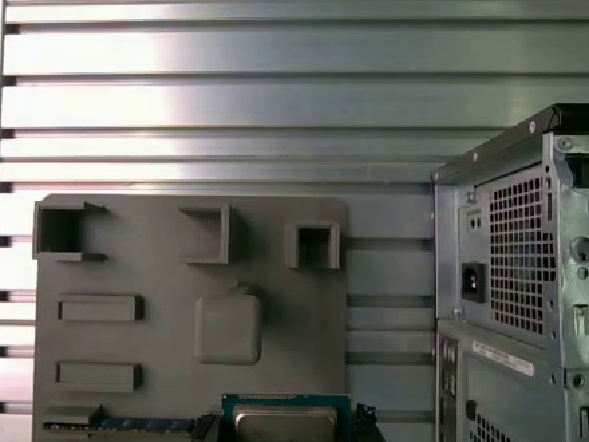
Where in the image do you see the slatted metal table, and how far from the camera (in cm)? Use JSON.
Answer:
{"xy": [335, 48], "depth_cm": 39.0}

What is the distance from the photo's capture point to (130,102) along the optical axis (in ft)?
1.260

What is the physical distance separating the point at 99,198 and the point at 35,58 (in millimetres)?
120

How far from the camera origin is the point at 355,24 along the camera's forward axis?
391 millimetres

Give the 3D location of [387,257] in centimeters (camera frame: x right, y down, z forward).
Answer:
(6.5, 2.6, 38.0)

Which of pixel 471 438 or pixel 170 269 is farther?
pixel 170 269

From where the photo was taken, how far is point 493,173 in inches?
11.95

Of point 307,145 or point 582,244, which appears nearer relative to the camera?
point 582,244

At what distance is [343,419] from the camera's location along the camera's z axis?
0.153m

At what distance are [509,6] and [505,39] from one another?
25 mm

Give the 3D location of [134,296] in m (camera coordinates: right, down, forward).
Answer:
(-0.110, 0.052, 0.356)

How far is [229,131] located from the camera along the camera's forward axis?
1.260 ft

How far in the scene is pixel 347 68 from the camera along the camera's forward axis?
15.32 inches

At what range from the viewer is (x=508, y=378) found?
0.255 metres

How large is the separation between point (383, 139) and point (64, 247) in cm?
23.6

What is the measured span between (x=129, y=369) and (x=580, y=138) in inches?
11.54

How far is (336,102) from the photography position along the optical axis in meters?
0.387

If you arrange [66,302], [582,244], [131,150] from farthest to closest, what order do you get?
1. [131,150]
2. [66,302]
3. [582,244]

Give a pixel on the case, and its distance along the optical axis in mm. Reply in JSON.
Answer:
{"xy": [557, 343], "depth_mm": 208}

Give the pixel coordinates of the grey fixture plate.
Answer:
(189, 328)
